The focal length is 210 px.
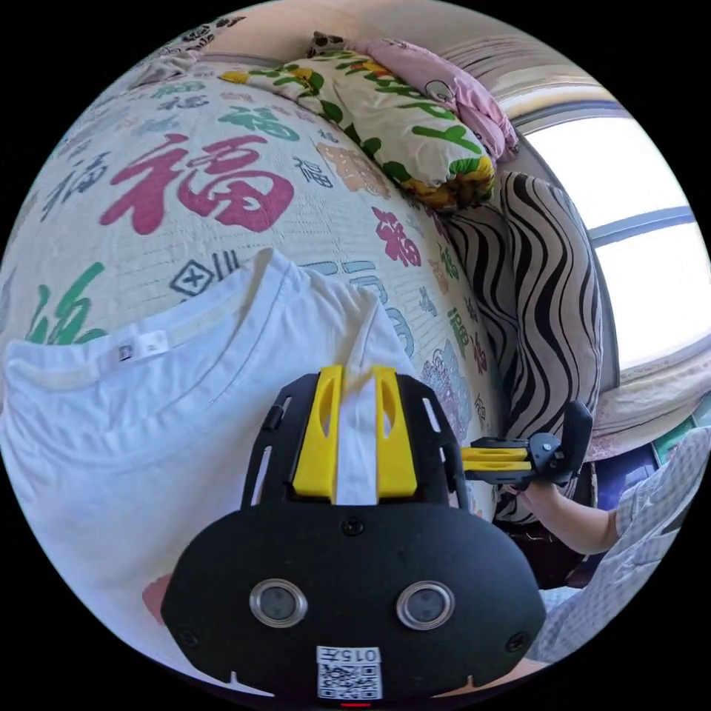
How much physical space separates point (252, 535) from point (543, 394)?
578 mm

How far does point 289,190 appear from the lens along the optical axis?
0.190 meters

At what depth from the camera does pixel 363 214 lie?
280 millimetres

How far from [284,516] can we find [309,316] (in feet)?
0.513

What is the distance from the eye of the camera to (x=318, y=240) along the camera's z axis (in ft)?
0.671

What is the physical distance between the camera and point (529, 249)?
36.8 centimetres

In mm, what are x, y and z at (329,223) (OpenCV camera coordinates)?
(-39, -172, 223)

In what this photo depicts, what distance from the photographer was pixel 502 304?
55.8 centimetres

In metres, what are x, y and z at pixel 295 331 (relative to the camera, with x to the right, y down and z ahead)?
(-0.054, -0.025, 0.164)

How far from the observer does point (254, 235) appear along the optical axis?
0.504 ft

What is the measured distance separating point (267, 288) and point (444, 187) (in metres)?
0.673

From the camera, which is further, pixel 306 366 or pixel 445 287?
pixel 445 287

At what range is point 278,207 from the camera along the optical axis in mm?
176

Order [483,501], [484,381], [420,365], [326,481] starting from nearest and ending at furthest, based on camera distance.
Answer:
1. [326,481]
2. [420,365]
3. [483,501]
4. [484,381]

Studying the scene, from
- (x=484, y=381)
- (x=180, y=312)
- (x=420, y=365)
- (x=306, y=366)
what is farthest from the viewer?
(x=484, y=381)

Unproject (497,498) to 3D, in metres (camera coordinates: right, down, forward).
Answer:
(0.412, 0.413, 0.469)

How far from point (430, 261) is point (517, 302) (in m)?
0.273

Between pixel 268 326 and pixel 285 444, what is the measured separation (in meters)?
0.105

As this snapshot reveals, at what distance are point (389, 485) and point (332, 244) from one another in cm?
23.9

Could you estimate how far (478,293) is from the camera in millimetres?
601

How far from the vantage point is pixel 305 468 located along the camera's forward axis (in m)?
0.066

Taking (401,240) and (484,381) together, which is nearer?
(401,240)
